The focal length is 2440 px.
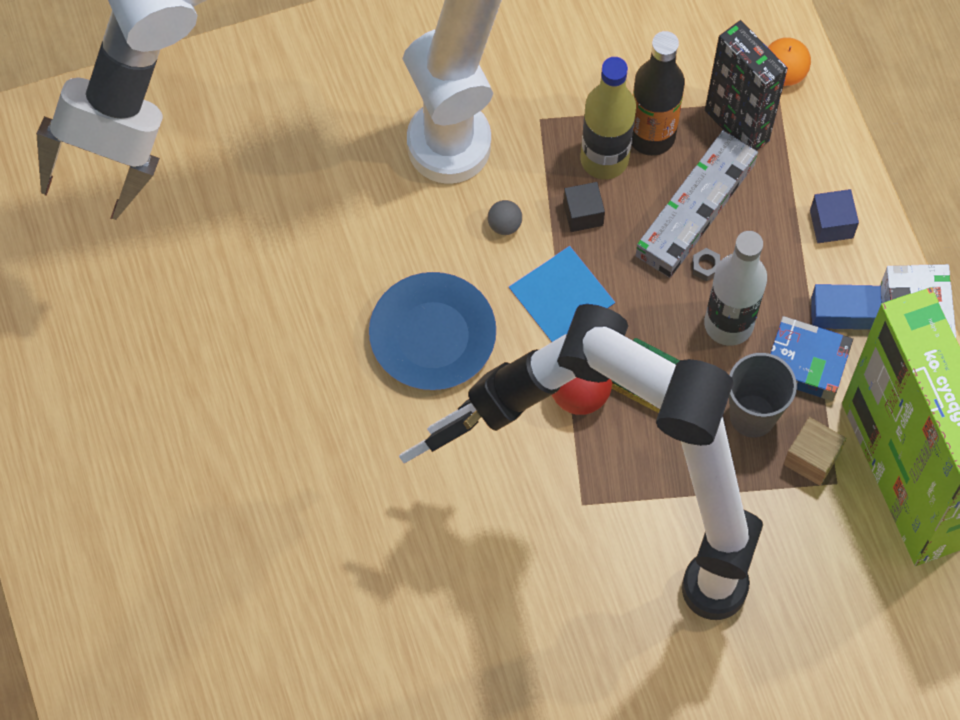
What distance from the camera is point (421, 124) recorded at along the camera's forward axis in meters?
2.990

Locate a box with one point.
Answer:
[813,356]

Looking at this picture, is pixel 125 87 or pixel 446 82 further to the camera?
pixel 446 82

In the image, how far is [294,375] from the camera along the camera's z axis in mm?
2906

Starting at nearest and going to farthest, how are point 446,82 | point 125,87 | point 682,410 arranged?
point 682,410, point 125,87, point 446,82

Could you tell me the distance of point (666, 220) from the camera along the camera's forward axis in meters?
2.941

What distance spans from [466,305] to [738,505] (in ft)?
1.772

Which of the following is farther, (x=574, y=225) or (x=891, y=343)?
(x=574, y=225)

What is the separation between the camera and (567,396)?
9.310 feet

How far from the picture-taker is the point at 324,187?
2997mm

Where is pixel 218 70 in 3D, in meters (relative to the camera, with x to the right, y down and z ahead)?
(-0.327, -0.362, 3.057)

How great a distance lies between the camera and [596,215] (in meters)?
2.945

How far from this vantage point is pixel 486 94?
283.3cm

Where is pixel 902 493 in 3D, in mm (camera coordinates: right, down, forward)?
(479, 152, 2771)

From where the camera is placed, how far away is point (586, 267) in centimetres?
295.5

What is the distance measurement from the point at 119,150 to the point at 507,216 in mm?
515

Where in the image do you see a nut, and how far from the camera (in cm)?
[705,256], 295.4 cm

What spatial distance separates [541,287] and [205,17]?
1204mm

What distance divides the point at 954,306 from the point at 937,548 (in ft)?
3.399
